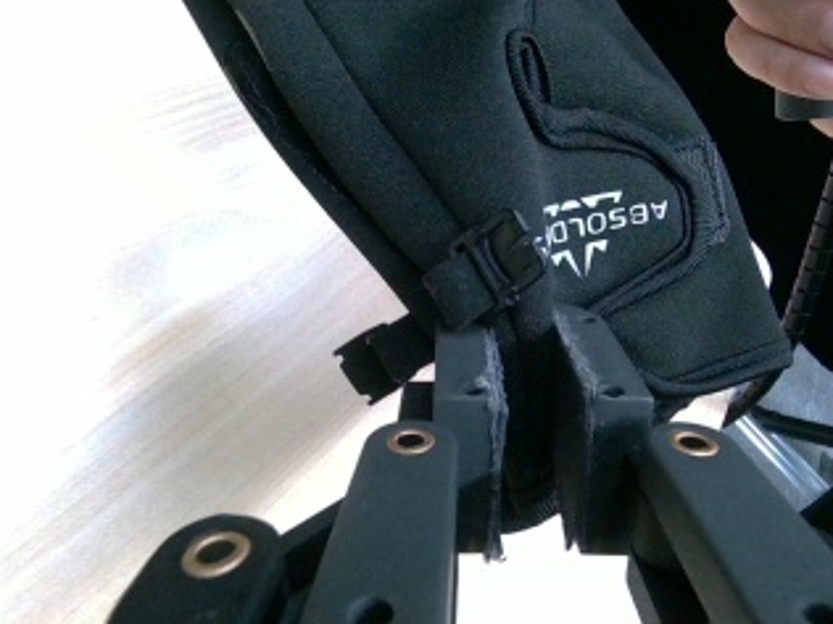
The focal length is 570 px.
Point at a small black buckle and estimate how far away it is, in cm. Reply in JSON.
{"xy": [499, 246], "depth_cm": 9.7}
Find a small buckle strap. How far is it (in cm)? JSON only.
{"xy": [475, 283], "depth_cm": 9.6}
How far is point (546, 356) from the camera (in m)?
0.104
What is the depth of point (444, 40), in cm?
10.4
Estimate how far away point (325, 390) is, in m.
0.222
